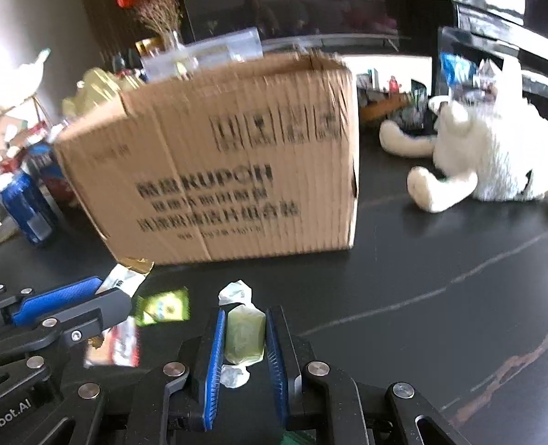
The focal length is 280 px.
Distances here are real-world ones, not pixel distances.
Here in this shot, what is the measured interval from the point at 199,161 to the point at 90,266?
20.5 cm

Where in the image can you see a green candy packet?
[167,307]

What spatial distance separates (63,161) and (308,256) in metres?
0.225

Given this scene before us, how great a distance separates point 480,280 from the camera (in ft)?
0.663

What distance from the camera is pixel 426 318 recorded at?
18.8cm

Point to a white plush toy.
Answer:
(484, 156)

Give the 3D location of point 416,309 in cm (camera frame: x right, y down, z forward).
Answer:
(11.4, 6.6, 19.6)

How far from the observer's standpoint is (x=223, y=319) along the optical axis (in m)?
0.107

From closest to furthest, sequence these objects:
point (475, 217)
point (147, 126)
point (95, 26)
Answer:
1. point (147, 126)
2. point (475, 217)
3. point (95, 26)

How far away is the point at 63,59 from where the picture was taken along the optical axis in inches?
70.53

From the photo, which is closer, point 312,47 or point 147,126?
point 147,126

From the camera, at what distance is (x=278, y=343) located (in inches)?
3.55

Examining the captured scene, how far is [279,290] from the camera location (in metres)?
0.229

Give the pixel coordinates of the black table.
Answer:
(447, 290)

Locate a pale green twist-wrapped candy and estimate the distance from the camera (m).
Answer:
[244,333], 0.113 m

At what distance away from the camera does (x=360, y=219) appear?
278mm

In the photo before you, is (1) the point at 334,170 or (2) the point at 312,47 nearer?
(1) the point at 334,170

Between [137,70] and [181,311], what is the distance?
4.873ft

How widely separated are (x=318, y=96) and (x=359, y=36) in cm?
156.6

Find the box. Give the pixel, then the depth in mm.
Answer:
(221,170), 190 mm

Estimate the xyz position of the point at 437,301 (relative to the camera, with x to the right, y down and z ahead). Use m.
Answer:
(0.135, 0.061, 0.197)

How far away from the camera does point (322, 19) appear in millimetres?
1245
